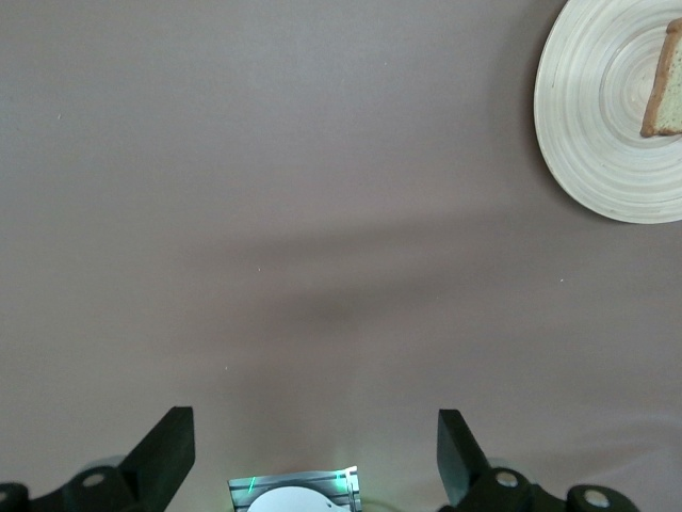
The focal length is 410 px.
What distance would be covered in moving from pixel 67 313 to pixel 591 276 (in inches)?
26.95

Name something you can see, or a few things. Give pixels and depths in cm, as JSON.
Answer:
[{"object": "plate", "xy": [607, 116], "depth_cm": 46.5}]

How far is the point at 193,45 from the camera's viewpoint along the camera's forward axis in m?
0.44

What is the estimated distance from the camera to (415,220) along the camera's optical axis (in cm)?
50.5

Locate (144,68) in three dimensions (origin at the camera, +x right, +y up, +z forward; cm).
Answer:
(-21.8, 20.9, 44.6)

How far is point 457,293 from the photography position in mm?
537

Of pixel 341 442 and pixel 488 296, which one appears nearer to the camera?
pixel 488 296

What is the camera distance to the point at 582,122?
1.514ft

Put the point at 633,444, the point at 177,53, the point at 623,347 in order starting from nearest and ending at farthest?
the point at 177,53
the point at 623,347
the point at 633,444

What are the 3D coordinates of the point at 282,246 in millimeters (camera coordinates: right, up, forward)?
(-76, 17, 509)

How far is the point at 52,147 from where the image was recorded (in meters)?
0.47

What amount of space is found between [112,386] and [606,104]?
2.357 feet

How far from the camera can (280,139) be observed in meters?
0.47

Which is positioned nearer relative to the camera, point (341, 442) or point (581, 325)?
point (581, 325)

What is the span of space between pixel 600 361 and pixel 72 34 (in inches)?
30.03

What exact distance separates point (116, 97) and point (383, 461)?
0.60m

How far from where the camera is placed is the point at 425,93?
0.46m

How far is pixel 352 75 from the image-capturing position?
0.45 meters
